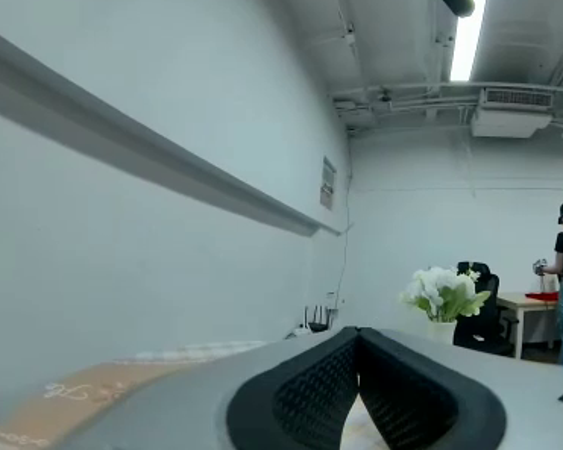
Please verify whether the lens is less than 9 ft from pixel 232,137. Yep
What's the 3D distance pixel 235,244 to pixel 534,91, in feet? 11.3 ft
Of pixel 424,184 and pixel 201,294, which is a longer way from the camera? Pixel 424,184
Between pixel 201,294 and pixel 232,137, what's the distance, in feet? 3.0 ft
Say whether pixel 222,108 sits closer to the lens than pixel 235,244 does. Yep
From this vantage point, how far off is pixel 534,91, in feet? 4.2 ft
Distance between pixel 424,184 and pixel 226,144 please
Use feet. 8.4 ft
